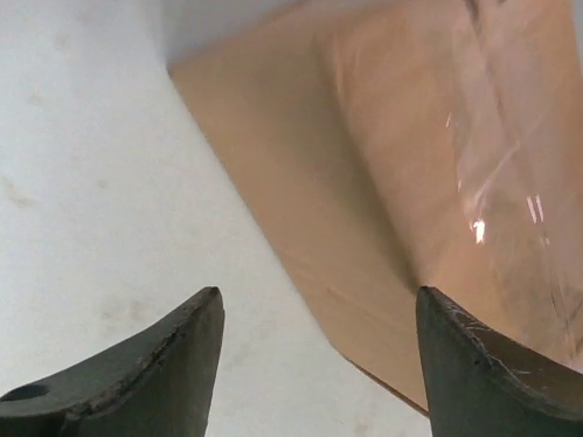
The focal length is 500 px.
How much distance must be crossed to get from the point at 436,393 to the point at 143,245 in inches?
5.82

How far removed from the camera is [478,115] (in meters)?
0.163

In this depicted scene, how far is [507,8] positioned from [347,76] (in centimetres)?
6.9

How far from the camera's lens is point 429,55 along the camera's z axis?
0.153 meters

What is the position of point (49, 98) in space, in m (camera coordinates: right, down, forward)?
(-0.091, -0.045, 0.198)

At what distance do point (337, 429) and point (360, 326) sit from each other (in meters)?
0.109

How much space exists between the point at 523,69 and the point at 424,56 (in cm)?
4.6

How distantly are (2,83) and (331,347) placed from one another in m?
0.203

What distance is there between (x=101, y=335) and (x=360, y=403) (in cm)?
16.7

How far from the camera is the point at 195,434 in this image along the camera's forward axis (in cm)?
12.1

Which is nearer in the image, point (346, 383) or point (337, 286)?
point (337, 286)

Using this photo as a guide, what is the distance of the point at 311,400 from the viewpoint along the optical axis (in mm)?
289

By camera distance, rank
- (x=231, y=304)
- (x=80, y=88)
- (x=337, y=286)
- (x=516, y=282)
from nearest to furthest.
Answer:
(x=516, y=282) < (x=80, y=88) < (x=337, y=286) < (x=231, y=304)

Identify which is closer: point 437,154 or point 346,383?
point 437,154

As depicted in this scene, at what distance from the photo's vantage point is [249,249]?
252 millimetres

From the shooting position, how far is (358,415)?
1.020 feet

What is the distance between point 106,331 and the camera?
0.223m

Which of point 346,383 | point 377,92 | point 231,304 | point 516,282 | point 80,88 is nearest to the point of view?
point 377,92

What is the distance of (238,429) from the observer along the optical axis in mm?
266

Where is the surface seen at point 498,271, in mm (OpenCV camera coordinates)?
(73, 19, 172)

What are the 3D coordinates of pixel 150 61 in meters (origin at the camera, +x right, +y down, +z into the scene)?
(-0.058, -0.065, 0.214)

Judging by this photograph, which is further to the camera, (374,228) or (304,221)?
(304,221)

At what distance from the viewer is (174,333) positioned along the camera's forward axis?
10.7cm
